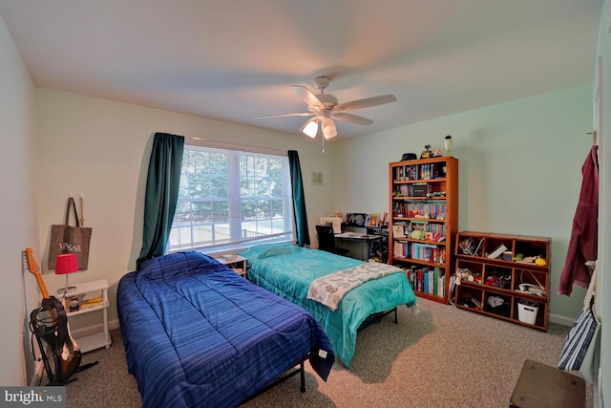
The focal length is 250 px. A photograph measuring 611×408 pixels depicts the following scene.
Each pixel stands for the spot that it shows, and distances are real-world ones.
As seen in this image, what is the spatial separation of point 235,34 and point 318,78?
826 mm

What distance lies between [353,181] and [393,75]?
8.43ft

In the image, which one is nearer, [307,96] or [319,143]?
[307,96]

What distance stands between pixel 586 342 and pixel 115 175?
13.6ft

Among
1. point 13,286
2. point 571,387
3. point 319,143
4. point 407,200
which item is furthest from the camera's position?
point 319,143

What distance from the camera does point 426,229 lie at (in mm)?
3631

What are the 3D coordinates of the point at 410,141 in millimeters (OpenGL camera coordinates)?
(1636, 962, -3943)

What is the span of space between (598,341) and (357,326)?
140 cm

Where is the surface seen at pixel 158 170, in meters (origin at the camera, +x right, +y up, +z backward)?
(-1.77, 0.40, -3.06)

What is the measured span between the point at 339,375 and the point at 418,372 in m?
0.65

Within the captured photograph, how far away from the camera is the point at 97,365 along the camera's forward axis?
2229 mm

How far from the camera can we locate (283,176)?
176 inches

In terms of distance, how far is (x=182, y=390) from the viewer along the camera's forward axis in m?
1.29

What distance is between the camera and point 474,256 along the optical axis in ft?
10.3

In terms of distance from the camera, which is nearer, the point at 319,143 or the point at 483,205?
the point at 483,205

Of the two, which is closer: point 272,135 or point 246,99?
point 246,99

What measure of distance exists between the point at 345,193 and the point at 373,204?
0.66m

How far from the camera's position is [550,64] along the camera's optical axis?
7.11 feet

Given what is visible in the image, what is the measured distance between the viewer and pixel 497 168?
3.17 m

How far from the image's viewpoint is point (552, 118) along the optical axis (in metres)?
2.79

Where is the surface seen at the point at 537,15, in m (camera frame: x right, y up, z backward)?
(1.43, 1.15, -1.56)

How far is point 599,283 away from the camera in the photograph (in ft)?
4.93

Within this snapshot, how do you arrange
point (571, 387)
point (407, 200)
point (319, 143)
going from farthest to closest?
point (319, 143), point (407, 200), point (571, 387)
